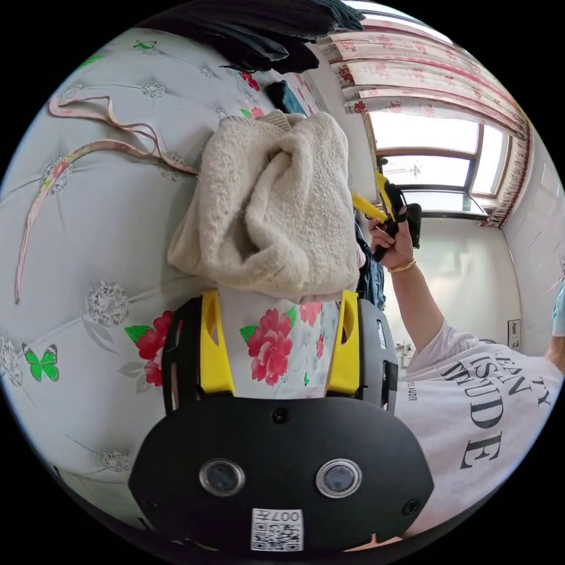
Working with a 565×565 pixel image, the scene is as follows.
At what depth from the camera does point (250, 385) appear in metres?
0.195

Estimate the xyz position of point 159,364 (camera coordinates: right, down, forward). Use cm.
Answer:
(-10.3, 6.3, 10.2)

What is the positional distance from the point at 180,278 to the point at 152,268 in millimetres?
26

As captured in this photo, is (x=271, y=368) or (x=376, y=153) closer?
(x=271, y=368)

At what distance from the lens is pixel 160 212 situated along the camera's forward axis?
10.6 centimetres

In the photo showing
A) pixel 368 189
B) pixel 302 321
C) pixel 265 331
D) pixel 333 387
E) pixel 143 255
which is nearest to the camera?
pixel 333 387

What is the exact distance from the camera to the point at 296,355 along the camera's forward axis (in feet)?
1.037

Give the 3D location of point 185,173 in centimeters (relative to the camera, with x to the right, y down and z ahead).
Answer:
(-9.7, -11.0, 12.1)

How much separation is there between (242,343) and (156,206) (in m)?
0.171

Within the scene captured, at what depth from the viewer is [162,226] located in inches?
4.28

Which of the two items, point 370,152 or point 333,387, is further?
point 370,152

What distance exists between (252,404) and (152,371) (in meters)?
0.108

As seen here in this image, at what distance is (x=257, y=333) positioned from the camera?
21.7 cm

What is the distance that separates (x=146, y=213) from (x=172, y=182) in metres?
0.041

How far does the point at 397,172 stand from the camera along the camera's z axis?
1.486 m

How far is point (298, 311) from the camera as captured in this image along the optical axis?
0.329 metres

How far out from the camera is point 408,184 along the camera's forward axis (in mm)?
1522

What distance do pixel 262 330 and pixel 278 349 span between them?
60mm

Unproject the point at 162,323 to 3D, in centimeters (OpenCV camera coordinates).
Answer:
(-9.9, 3.0, 10.9)

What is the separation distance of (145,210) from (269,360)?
0.243m

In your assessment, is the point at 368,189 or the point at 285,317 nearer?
the point at 285,317

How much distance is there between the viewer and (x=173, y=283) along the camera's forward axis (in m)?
0.120

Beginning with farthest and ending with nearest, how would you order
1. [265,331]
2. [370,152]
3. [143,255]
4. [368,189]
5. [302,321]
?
[368,189] > [370,152] > [302,321] > [265,331] > [143,255]
